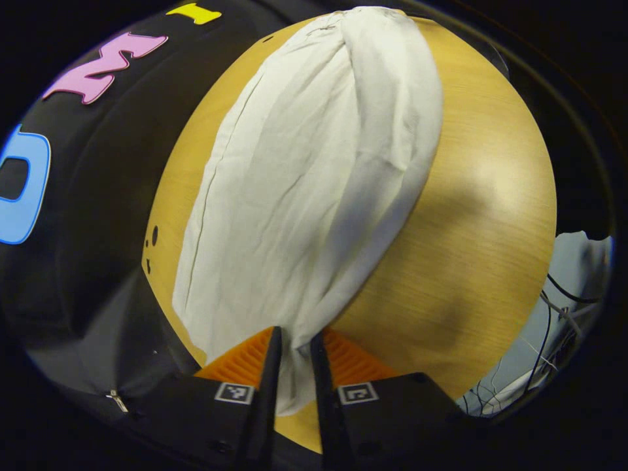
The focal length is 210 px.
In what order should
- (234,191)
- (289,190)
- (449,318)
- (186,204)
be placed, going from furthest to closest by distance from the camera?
(186,204) → (234,191) → (289,190) → (449,318)

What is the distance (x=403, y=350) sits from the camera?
0.100m

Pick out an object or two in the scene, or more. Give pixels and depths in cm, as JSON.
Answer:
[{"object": "wooden table", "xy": [468, 229], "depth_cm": 9.4}]

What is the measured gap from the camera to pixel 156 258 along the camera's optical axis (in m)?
0.403

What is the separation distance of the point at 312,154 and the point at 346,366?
0.169m

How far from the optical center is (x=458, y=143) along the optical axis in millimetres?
99

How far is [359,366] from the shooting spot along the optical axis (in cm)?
8.3

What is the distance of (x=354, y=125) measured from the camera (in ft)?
0.457

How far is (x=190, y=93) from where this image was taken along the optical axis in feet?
1.507

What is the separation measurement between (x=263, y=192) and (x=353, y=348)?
0.528 feet

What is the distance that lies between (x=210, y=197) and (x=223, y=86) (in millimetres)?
484

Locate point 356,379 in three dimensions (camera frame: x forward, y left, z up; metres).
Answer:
(0.071, -0.020, -0.072)

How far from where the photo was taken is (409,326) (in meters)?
0.103

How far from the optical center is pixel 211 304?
218 mm

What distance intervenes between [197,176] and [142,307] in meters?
0.532

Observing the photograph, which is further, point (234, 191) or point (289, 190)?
point (234, 191)

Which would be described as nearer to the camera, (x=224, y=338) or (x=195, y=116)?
(x=224, y=338)

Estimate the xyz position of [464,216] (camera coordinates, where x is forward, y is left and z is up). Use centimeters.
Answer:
(9.6, -8.6, 1.3)
